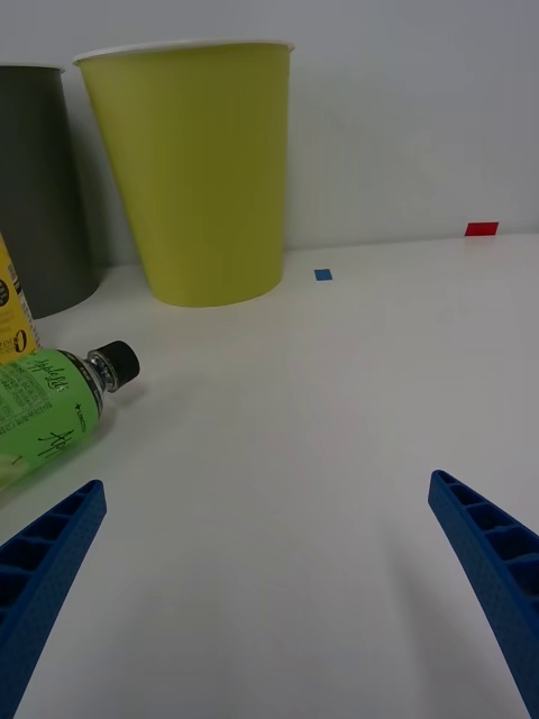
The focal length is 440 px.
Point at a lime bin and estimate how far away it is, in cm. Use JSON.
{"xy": [197, 169], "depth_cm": 38.7}
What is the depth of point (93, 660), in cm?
17.4
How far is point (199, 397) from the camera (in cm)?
32.5
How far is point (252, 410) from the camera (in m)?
0.308
